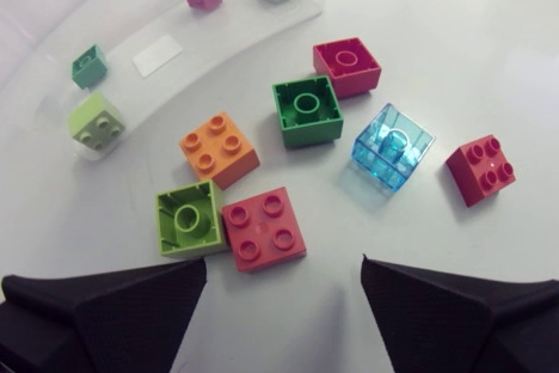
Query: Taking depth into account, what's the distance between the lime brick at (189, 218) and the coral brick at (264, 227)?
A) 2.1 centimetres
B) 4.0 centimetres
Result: B)
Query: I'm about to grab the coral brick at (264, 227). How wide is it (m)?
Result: 0.031 metres
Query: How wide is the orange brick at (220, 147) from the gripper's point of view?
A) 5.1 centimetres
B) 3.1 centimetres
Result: B)
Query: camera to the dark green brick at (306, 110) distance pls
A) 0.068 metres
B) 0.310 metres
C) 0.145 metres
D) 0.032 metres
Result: C)
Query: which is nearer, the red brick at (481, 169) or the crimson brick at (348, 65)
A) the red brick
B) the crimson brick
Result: A)
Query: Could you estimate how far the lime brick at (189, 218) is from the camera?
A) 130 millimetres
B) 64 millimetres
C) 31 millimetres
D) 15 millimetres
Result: A)
